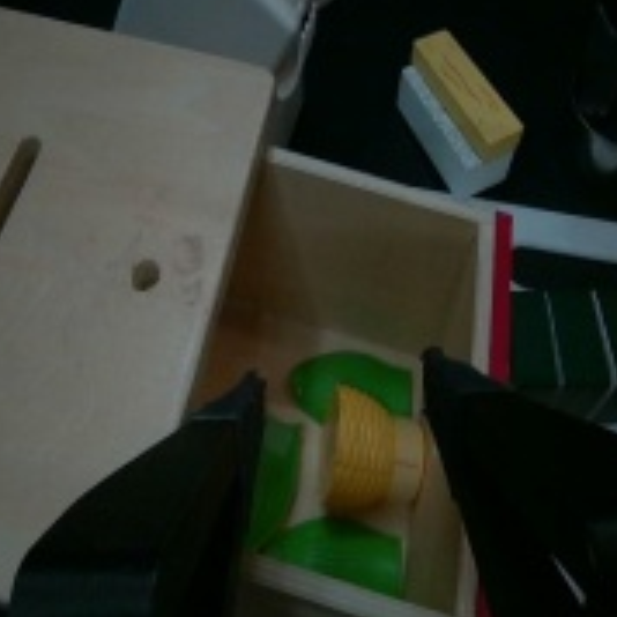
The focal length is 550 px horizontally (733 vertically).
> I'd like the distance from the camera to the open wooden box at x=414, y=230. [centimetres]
Approximately 19.8 cm.
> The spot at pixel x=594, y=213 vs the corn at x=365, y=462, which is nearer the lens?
The nearer one is the corn at x=365, y=462.
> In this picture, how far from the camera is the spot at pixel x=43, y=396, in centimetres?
It's roughly 14.6 cm from the lens.
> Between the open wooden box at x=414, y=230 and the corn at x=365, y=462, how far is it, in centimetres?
Roughly 6.8 cm.
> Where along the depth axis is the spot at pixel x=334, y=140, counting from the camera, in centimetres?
Around 31.6 cm.
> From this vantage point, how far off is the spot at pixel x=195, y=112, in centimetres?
It's about 18.3 cm away.
